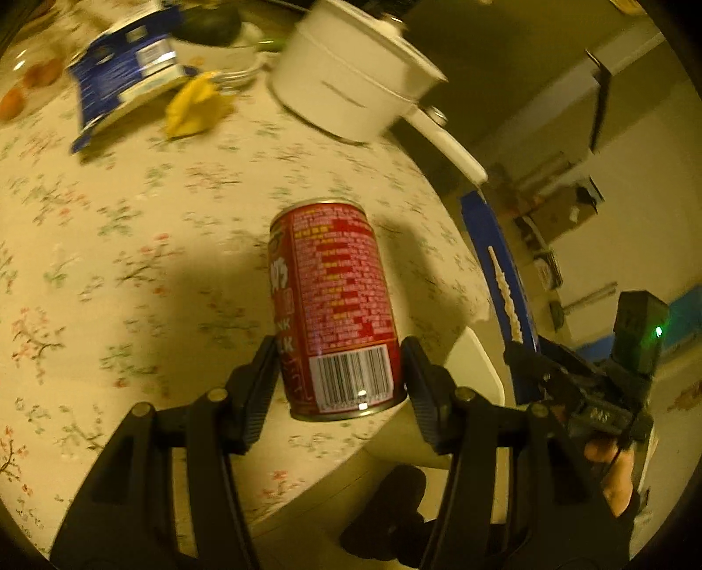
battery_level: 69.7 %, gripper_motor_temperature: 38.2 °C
<question>Less than 700 mm between the lens and the long handle at (448, 145)?</question>
<answer>yes</answer>
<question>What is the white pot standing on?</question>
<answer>The table with the floral cloth</answer>
<question>What distance is the red drink can at (336, 307) from the camera at?</question>
<answer>about 94 mm</answer>
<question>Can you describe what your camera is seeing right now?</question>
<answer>My gripper is around a red can above a table with a flowery cloth, with a white pot, a blue packet and a crumpled yellow item further back, and a person's hand holding a black device off to the right.</answer>
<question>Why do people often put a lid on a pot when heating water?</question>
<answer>A lid keeps the heat and steam in, so the water boils sooner.</answer>
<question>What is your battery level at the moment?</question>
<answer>My battery level is 69.7 %.</answer>
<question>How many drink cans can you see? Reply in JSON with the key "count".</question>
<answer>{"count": 1}</answer>
